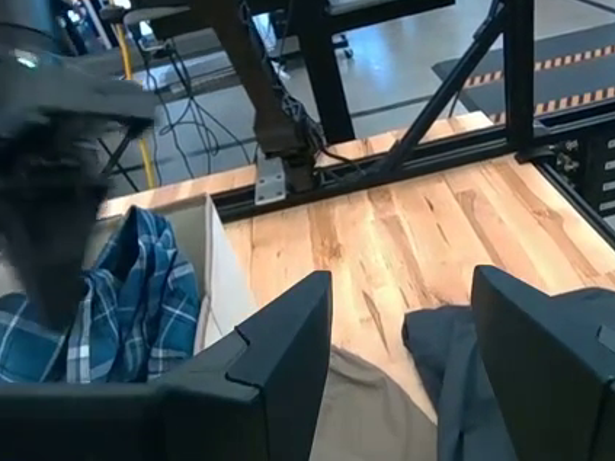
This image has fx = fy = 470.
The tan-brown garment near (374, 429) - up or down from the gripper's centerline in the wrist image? Down.
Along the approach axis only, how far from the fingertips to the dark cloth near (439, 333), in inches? 12.4 inches.
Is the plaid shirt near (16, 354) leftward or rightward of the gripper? Left.
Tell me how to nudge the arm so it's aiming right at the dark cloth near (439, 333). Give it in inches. 2.5 inches to the right, 9.2 inches down.
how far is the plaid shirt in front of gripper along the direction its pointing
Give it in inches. 4.7 inches.
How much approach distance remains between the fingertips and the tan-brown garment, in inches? 9.3 inches.
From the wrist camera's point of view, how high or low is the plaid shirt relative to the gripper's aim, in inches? 4.3 inches down.
